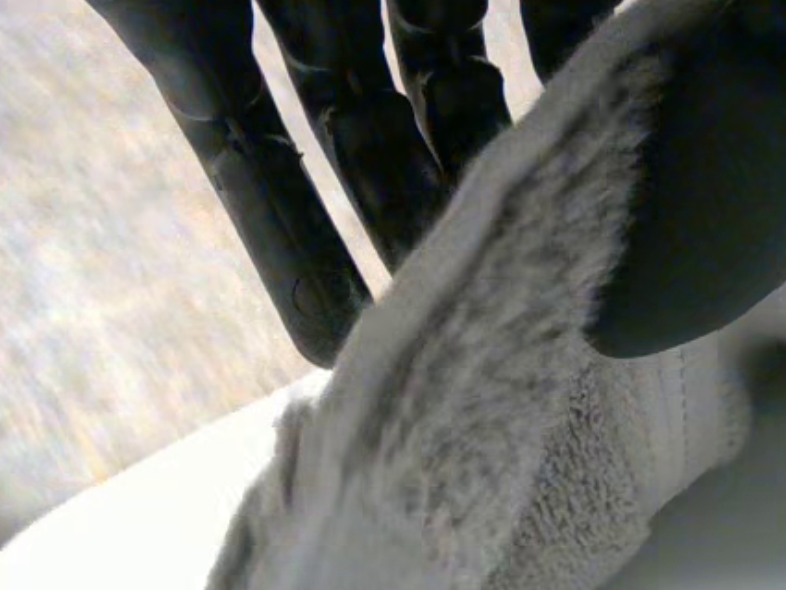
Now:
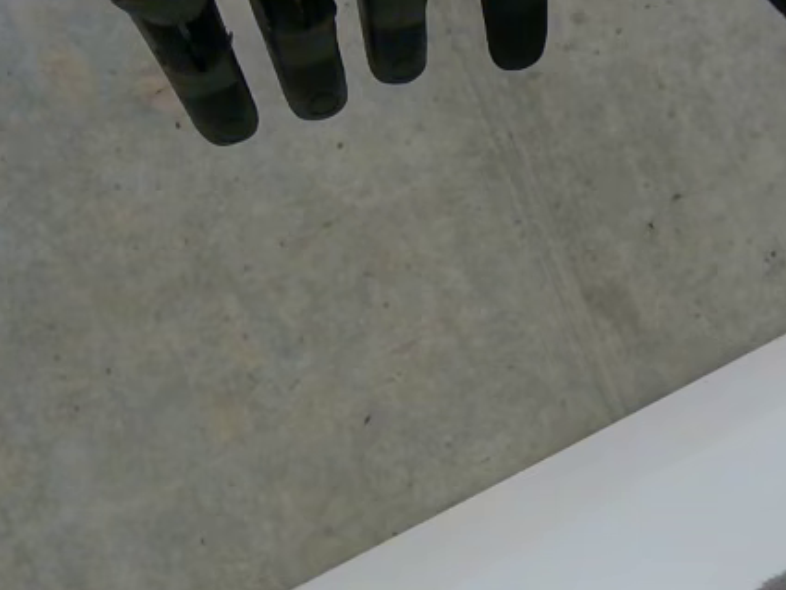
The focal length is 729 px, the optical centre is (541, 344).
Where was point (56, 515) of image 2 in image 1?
[46, 316]
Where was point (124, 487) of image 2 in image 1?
[113, 289]
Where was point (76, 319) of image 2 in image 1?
[38, 111]
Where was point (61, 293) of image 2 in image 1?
[17, 81]
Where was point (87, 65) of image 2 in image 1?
out of view
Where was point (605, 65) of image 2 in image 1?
out of view
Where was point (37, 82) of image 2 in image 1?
out of view
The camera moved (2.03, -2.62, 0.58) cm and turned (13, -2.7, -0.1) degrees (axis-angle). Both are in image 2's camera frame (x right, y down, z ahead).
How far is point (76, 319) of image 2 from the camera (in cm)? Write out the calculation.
Same point in image 1: (38, 111)
Lens distortion: small
Corrected for the turn = (38, 111) rotated by (-13, 2.7, 0.1) degrees = (108, 287)
Parallax in x = 108 - 76 = 32 px
Pixels from centre = 108 - 541 = -433 px
Depth = (focal length * move right - pixels from centre * move ahead) / parallax = (729 * 2.03 - (-433) * 0.58) / 32 = (1479.87 - (-251.14)) / 32 = 1731.01 / 32 = 54.1 cm
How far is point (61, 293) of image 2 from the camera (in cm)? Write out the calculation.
Same point in image 1: (17, 81)
Lens distortion: small
Corrected for the turn = (17, 81) rotated by (-13, 2.7, 0.1) degrees = (93, 261)
Parallax in x = 93 - 61 = 32 px
Pixels from centre = 93 - 541 = -448 px
Depth = (focal length * move right - pixels from centre * move ahead) / parallax = (729 * 2.03 - (-448) * 0.58) / 32 = (1479.87 - (-259.84)) / 32 = 1739.71 / 32 = 54.4 cm
